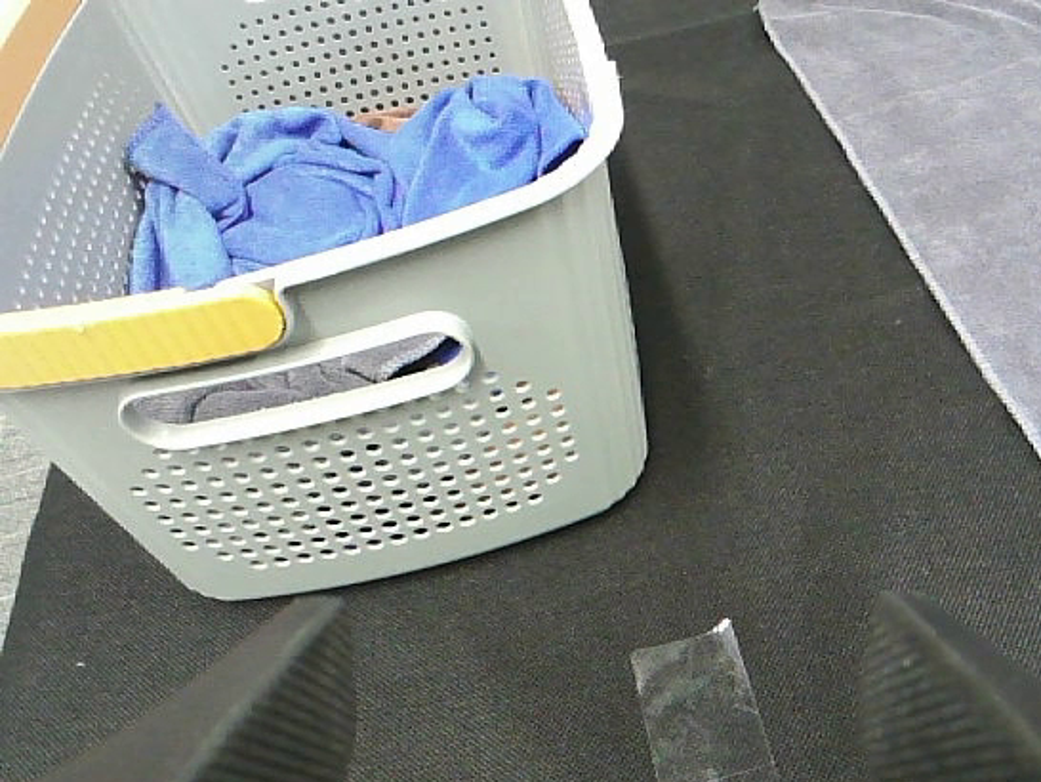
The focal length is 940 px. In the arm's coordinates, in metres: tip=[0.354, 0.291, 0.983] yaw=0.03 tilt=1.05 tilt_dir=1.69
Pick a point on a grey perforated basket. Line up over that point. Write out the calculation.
Grey perforated basket: pixel (405, 475)
Going straight down, the gripper lands: below the image
Offset right in the image: about -0.102 m
Offset up in the image: about 0.165 m
Image right, in the arm's axes = (cos(yaw), sin(yaw)) = (cos(0.03), sin(0.03)) = (1.000, 0.030)
Image up, in the arm's axes = (-sin(yaw), cos(yaw)) = (-0.030, 1.000)
Move = offset right * image right + offset up * image up = -0.102 * (1.000, 0.030) + 0.165 * (-0.030, 1.000) = (-0.107, 0.162) m
New position = tip + move = (0.354, 0.291) + (-0.107, 0.162) = (0.247, 0.453) m
Length of the move = sqrt((-0.107)^2 + 0.162^2) = 0.194 m
Already lined up (within 0.02 m)? 0.194 >= 0.02, so no
